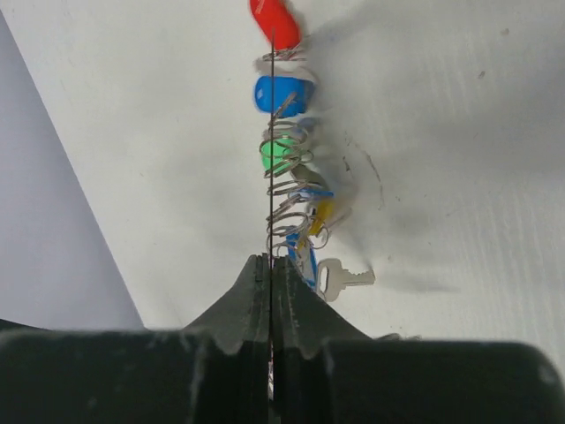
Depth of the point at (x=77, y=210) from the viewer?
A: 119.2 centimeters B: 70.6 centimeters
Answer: B
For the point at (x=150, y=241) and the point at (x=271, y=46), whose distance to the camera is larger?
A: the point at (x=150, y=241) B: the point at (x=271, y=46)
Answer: A
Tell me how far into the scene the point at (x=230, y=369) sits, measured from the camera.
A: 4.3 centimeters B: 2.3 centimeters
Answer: A
